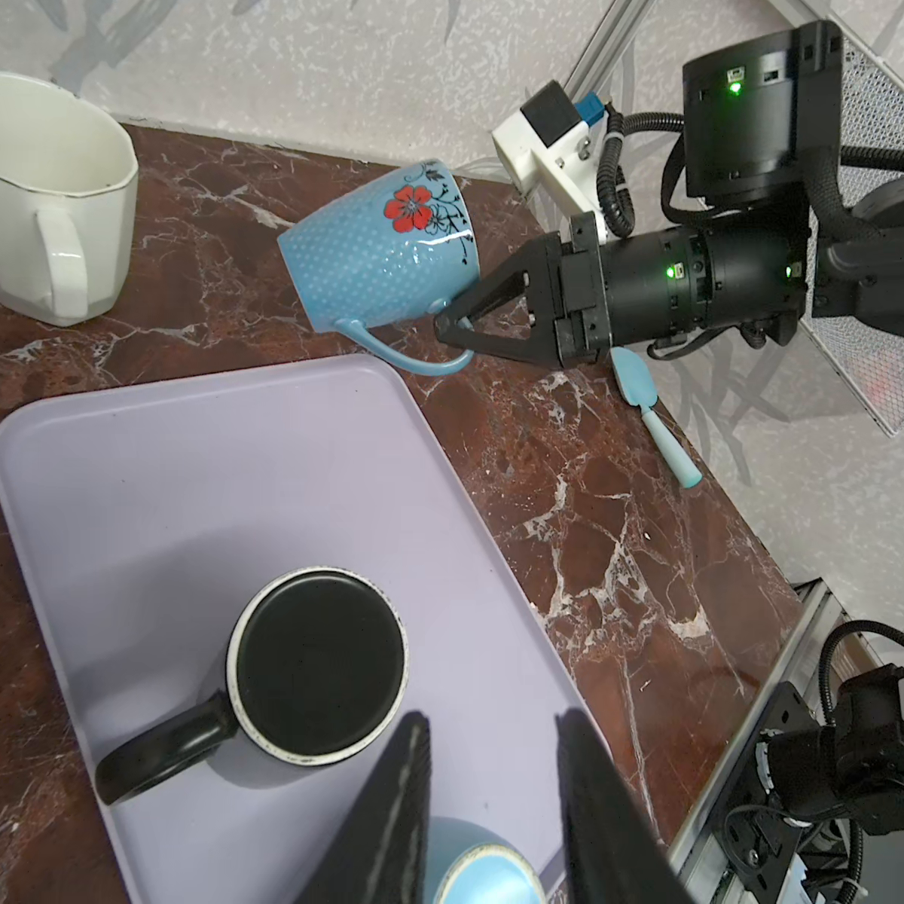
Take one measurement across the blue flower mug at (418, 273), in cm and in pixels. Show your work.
Real size ~ 10.3 cm
Endpoints: (310, 318), (477, 250)
Apparent size = sqrt((477 - 310)**2 + (318 - 250)**2) = 180 px
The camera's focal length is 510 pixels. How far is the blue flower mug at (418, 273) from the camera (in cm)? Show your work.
Depth = focal length * real size / apparent size = 510 * 10.3 / 180 = 29.2 cm
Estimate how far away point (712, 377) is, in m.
0.738
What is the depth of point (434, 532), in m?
0.403
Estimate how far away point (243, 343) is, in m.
0.400
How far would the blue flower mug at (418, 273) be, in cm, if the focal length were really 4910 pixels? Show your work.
Depth = focal length * real size / apparent size = 4910 * 10.3 / 180 = 281.0 cm
